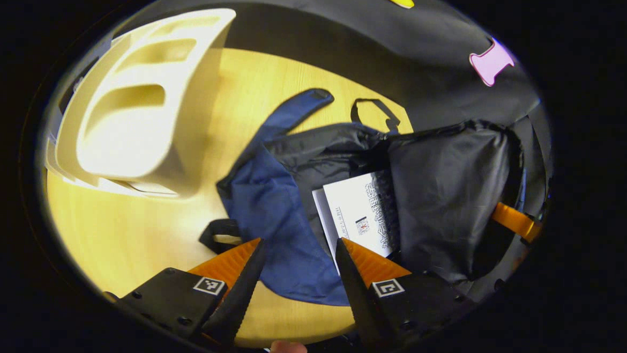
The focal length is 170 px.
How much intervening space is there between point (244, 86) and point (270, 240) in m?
0.318

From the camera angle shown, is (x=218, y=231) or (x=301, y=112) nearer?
(x=218, y=231)

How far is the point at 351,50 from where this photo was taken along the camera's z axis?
30.5cm

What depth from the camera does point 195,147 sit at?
0.175 metres

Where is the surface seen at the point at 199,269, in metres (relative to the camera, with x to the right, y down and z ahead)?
(-0.070, 0.067, 0.073)

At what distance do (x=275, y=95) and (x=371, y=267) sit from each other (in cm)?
34.7

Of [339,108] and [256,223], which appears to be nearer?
[256,223]

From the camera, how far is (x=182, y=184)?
155mm

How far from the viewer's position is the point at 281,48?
0.296m

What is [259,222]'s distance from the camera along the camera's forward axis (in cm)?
20.9

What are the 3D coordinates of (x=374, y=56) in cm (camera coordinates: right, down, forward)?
(16.4, -35.3, 31.4)

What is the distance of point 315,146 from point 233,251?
0.592ft

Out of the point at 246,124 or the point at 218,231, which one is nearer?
the point at 218,231

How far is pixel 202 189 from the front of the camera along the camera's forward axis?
206mm

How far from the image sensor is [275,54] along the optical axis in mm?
317

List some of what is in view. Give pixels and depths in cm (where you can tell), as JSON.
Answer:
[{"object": "blue schoolbag", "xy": [280, 209], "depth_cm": 21.8}, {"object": "white book", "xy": [357, 217]}, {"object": "wooden table", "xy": [141, 235]}, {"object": "cream bookshelf", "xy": [141, 112]}]

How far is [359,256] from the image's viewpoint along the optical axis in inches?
4.37

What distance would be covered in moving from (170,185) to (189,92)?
0.354ft
